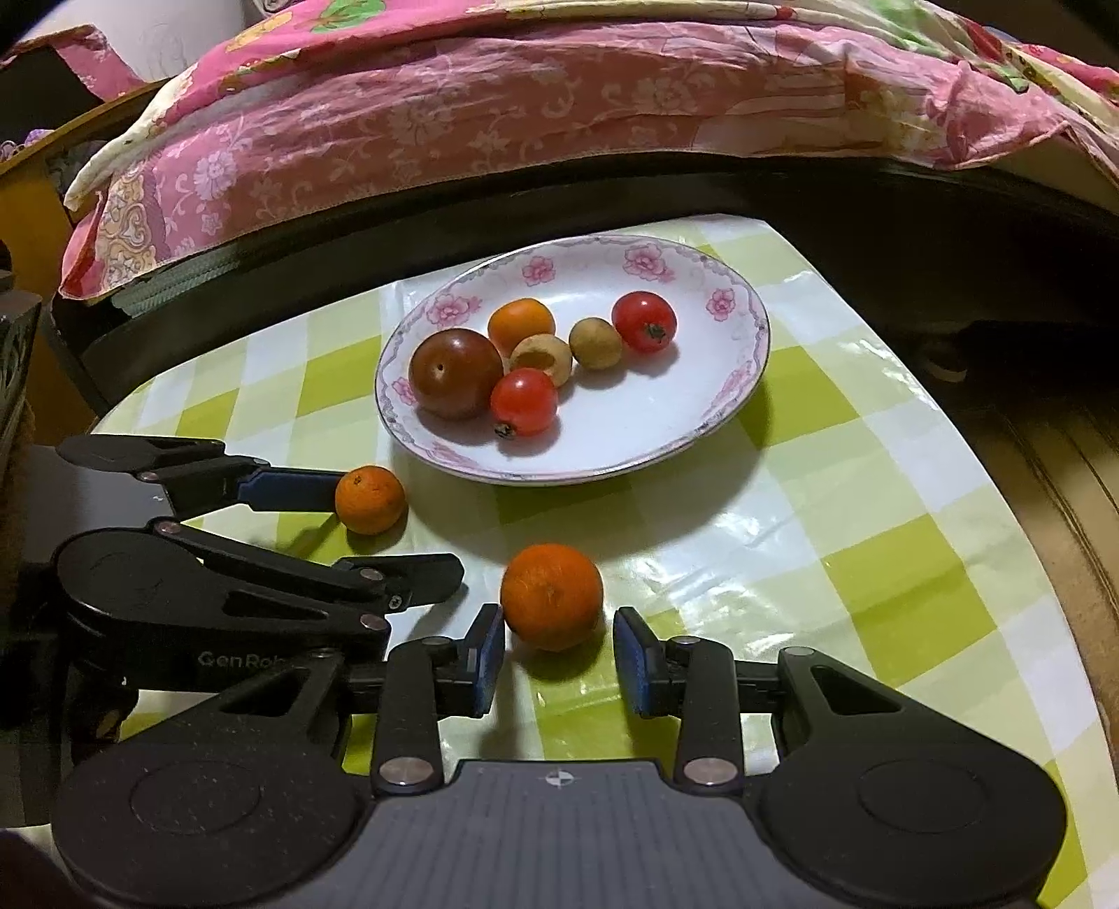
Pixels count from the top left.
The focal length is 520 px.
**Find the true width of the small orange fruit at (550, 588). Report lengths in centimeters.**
about 3.0 cm

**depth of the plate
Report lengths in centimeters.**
about 22.2 cm

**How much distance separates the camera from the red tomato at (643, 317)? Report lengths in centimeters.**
about 22.6 cm

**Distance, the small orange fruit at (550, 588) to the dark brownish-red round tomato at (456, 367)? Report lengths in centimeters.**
about 11.1 cm

